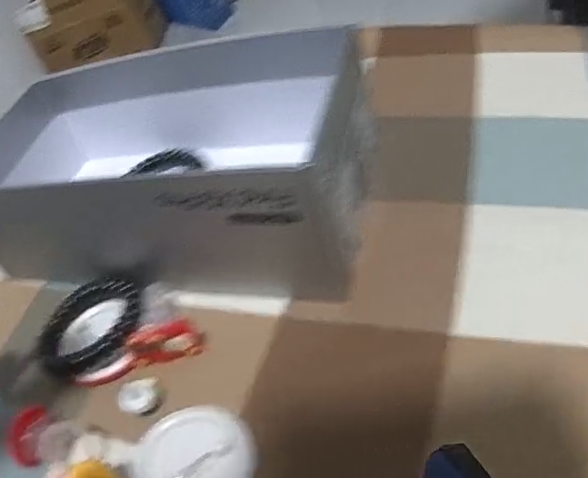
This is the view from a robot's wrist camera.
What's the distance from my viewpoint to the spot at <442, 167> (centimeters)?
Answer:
Roughly 23.9 cm
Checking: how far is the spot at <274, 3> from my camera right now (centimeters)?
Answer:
Roughly 147.3 cm
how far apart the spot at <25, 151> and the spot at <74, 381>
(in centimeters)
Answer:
Roughly 13.9 cm
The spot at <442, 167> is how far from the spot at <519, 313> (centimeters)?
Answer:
Roughly 8.2 cm
